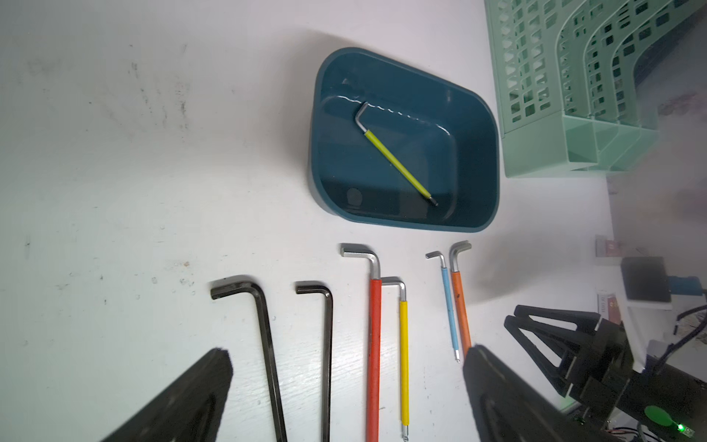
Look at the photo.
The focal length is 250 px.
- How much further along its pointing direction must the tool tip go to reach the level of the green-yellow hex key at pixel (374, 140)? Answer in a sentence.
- Along the tool axis, the green-yellow hex key at pixel (374, 140) sits beyond the tool tip by 258 millimeters.
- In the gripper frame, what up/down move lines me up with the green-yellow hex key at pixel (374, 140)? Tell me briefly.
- Shift 28 millimeters up.
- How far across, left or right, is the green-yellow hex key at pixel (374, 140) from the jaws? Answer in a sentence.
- The left/right displacement of the green-yellow hex key at pixel (374, 140) relative to the tool tip is 32 millimeters right.
